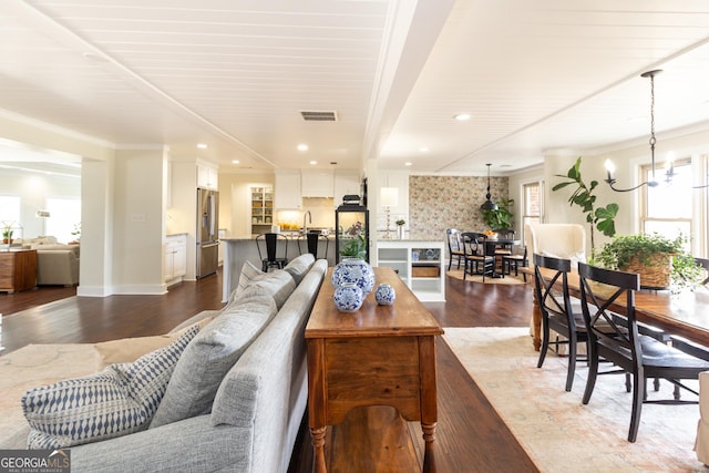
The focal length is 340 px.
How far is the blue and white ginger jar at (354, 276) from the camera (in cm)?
174.8
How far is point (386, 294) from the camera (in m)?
1.654
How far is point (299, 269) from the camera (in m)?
2.564
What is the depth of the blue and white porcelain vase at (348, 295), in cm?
152.6
